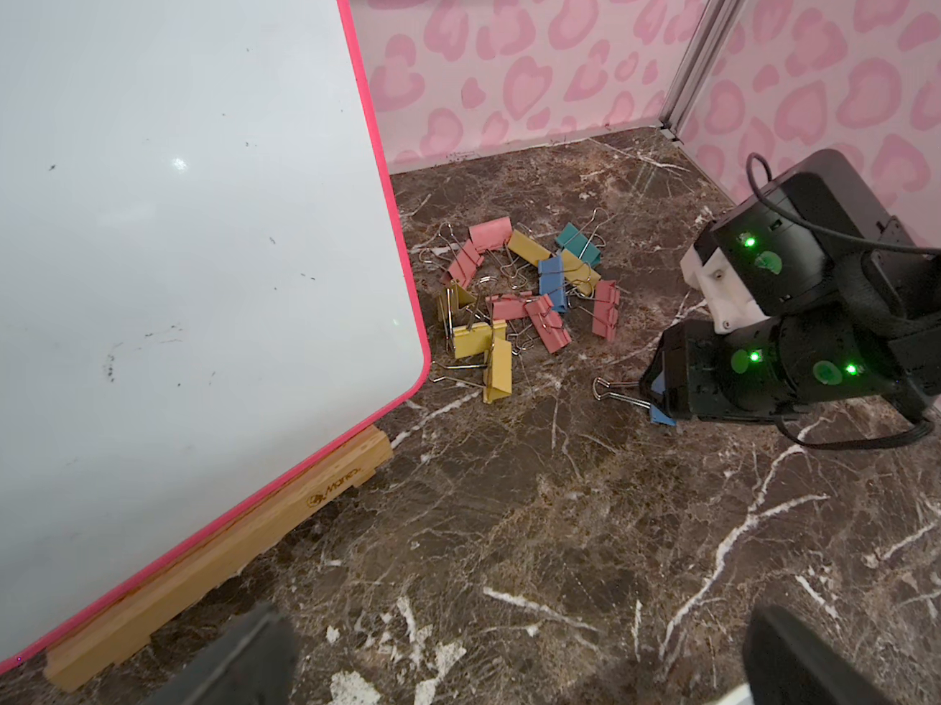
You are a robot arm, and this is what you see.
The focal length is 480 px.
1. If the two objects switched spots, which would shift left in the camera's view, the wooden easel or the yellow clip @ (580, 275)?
The yellow clip
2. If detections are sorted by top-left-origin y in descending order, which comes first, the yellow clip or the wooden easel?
The wooden easel
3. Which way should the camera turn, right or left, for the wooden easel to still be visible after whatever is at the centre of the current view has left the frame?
Left
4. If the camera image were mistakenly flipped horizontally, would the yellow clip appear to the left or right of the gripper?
Left
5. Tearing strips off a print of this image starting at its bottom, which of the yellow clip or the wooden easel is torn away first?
The wooden easel
